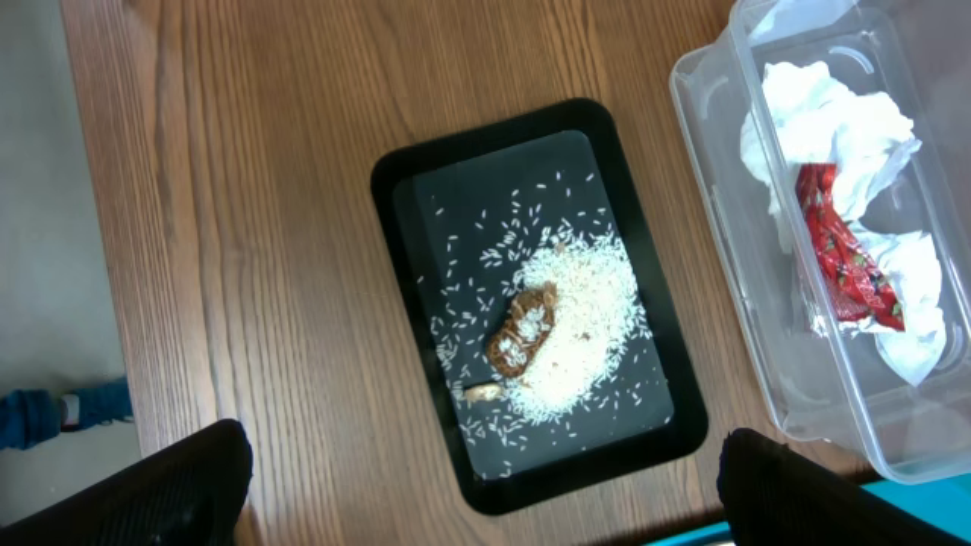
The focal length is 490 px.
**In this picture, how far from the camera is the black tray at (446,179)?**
39.6 cm

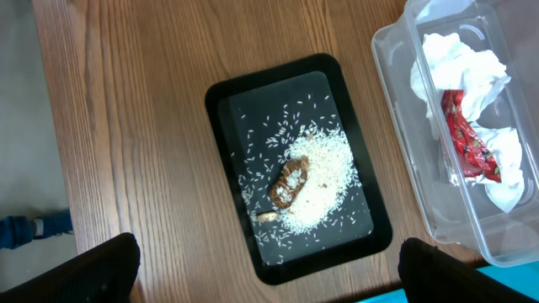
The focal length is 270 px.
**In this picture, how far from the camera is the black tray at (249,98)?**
39.6 cm

